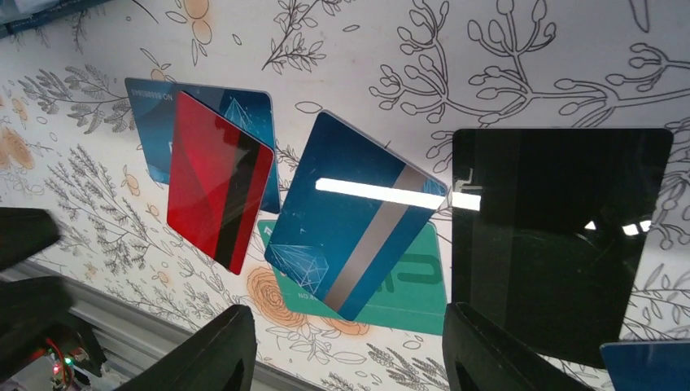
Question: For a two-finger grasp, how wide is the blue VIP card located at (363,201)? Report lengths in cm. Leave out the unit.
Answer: 5.4

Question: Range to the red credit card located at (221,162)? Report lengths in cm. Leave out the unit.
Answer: 16.0

